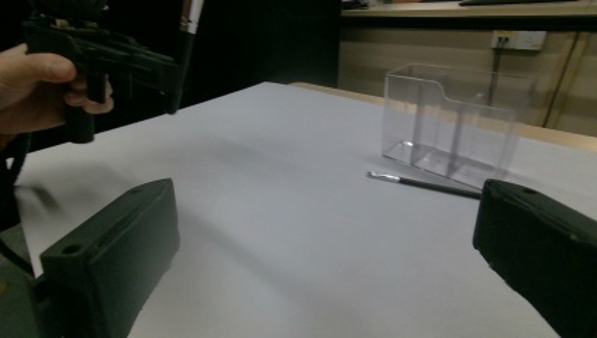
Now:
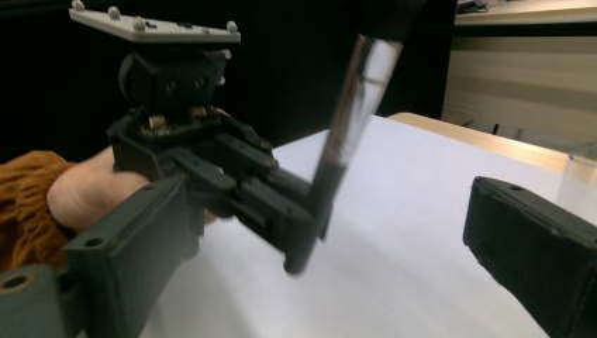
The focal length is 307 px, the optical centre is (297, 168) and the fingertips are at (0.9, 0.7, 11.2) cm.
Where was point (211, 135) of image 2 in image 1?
[104, 40]
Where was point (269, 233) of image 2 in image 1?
[153, 79]
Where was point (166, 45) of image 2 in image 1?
out of view
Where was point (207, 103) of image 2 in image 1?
[97, 21]
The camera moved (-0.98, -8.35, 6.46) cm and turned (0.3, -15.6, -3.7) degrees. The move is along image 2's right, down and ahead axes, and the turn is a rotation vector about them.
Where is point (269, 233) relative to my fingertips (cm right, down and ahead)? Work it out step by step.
Same point in image 1: (153, 79)
Lens distortion: small
Without the rotation = (153, 79) rotated by (-0.3, 15.6, 3.7) degrees = (251, 82)
Disparity in y = 82 - 233 = -151 px
Pixels from centre = 82 - 168 = -86 px
Depth = (focal length * move down - pixels from centre * move ahead) / disparity = (307 * (-8.35) - (-86) * 6.46) / (-151) = (-2563.45 - (-555.56)) / (-151) = -2007.89 / (-151) = 13.3 cm
Right of the camera = (x - centre x) * depth / focal length = (269 - 297) * 13.3 / 307 = -1.2 cm
Down from the camera = (y - centre y) * depth / focal length = (233 - 168) * 13.3 / 307 = 2.8 cm
From the fingertips = (right, down, depth) - fingertips = (-1.2, 2.8, 13.3) - (0.9, 0.7, 11.2) = (-2.1, 2.1, 2.1) cm
Between the fingers? no
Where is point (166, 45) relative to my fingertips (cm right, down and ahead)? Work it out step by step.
Same point in image 1: out of view, so can't triangulate
Estimated depth ~ 17.2 cm
Right of the camera = (x - centre x) * depth / focal length = (166 - 297) * 17.2 / 307 = -7.3 cm
Down from the camera = (y - centre y) * depth / focal length = (45 - 168) * 17.2 / 307 = -6.9 cm
From the fingertips = (right, down, depth) - fingertips = (-7.3, -6.9, 17.2) - (0.9, 0.7, 11.2) = (-8.2, -7.6, 6.0) cm
Between the fingers? no
